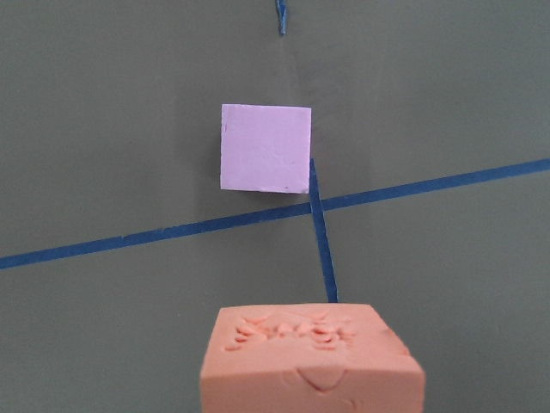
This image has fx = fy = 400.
Q1. distance from camera to pixel (86, 325)?
Options: 112.7cm | 34.3cm | 62.2cm
A1. 34.3cm

Q2. I want to know how far pixel (197, 138) is from the camera.
Options: 56.7cm | 163.5cm | 33.4cm | 96.3cm
A2. 33.4cm

Q3. Guess how far pixel (258, 101) is from the lens.
Options: 54.5cm | 33.3cm
A3. 33.3cm

Q4. From where this photo was taken, how far away is pixel (440, 329)?
Options: 18.8cm | 65.5cm | 35.1cm | 122.1cm
A4. 35.1cm

Q5. closer to camera: pixel (353, 58) or pixel (393, 392)?
Options: pixel (353, 58) | pixel (393, 392)
A5. pixel (393, 392)

Q6. Work out how far pixel (522, 36) is from the camera's viewpoint.
Options: 7.8cm | 3.7cm | 16.1cm | 33.5cm
A6. 33.5cm

